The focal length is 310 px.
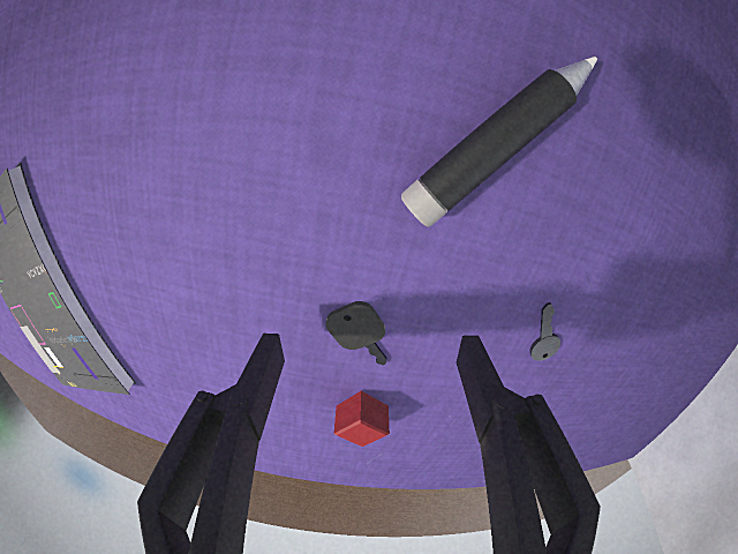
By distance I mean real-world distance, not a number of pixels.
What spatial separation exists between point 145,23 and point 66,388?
1.329ft

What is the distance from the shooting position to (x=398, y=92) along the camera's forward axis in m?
0.105

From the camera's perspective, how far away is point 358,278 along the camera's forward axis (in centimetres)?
15.0

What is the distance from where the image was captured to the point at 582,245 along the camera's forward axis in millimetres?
138

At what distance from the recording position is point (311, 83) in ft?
0.339

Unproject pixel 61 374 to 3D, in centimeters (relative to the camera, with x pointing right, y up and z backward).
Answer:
(-31.7, -10.1, -19.6)

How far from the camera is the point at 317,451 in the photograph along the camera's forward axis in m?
0.245

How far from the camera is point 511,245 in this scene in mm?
139

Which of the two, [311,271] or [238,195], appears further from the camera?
[311,271]

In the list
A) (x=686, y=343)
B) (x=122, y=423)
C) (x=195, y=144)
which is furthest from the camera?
(x=122, y=423)

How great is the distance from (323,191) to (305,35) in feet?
0.218

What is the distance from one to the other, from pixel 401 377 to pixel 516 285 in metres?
0.090

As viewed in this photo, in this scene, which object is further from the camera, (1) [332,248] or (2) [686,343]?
(2) [686,343]

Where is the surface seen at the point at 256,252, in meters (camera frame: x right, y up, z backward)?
(-0.054, 0.012, -0.142)

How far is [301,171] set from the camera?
0.401 feet

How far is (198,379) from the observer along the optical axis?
7.69 inches

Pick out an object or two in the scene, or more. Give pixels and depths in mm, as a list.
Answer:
- book (50, 298): 144 mm
- cube (361, 419): 174 mm
- key (358, 328): 162 mm
- marker (495, 141): 99 mm

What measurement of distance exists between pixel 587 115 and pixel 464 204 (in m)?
0.076
